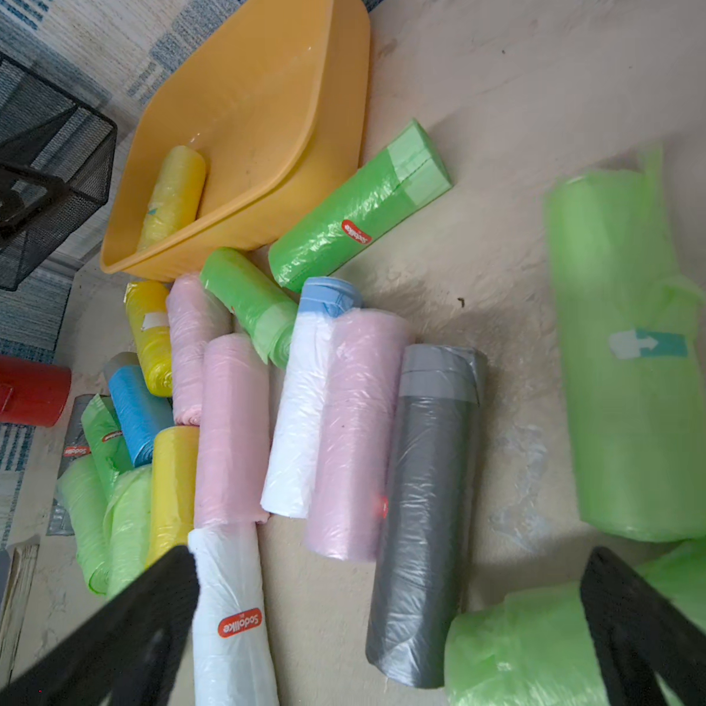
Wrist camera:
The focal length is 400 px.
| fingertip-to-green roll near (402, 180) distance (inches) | 9.0 |
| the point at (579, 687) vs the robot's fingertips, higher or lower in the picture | lower |
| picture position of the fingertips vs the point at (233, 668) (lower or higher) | higher |
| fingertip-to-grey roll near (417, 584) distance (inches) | 4.2 |
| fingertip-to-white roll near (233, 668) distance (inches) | 8.6 |
